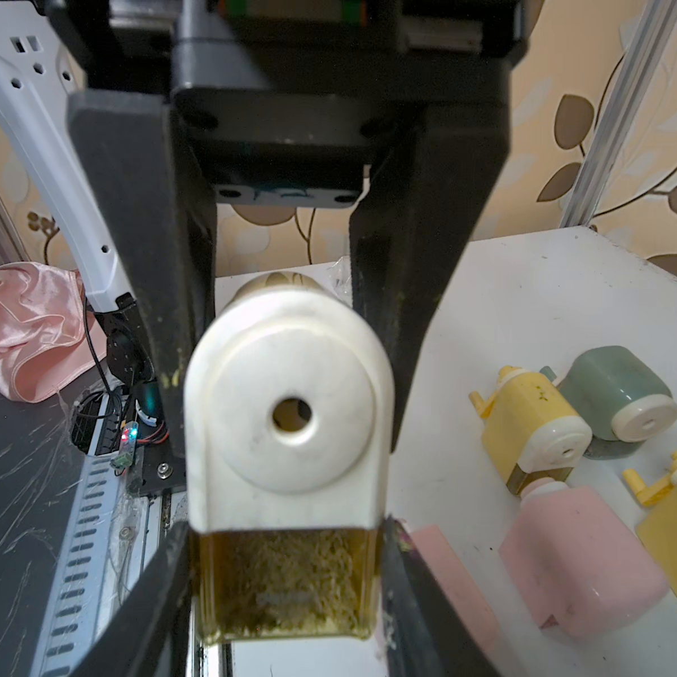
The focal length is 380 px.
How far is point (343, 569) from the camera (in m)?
0.088
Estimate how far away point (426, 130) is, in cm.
7.6
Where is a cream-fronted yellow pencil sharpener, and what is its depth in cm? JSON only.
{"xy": [290, 382], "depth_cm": 7.7}
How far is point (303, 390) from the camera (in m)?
0.078
